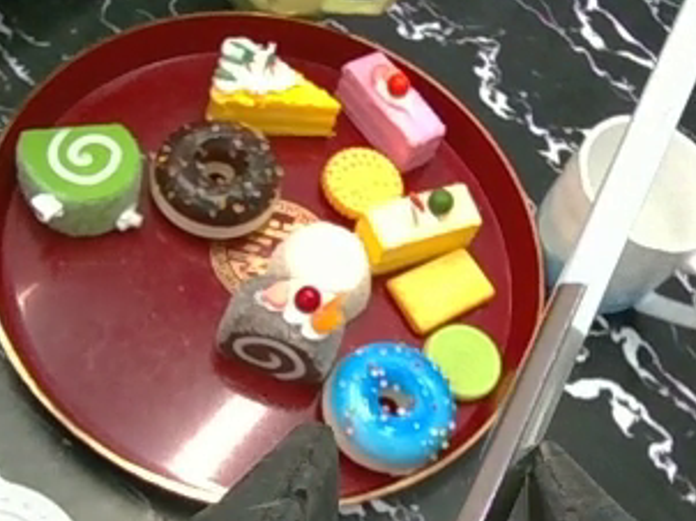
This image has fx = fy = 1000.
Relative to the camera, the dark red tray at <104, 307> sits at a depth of 0.511 m.
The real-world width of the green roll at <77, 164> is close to 0.057 m.
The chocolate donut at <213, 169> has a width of 0.066 m.
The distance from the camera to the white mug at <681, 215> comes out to 0.552 m.
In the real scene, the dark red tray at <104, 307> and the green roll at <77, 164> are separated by 0.073 m, point to point.
